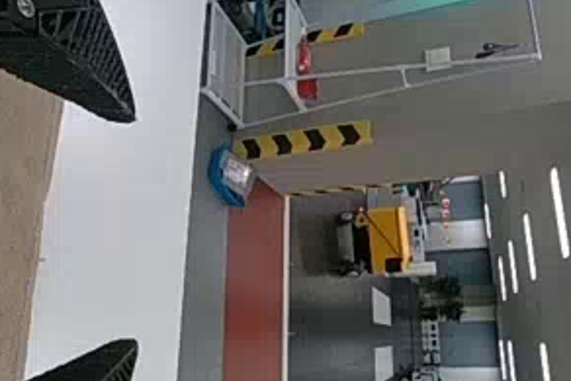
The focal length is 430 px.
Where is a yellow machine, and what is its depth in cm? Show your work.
Position in the image: (372, 231)
Edges: (371, 210), (376, 273)
Size in pixels = √((376 − 371)² + (273 − 210)²) = 63 px
Real size ≈ 69.5 cm
Depth = focal length × real size ÷ size in pixels = 430 × 69.5 ÷ 63 = 474.4 cm
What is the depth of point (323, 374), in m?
3.905
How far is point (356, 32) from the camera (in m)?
2.369
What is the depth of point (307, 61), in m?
2.172
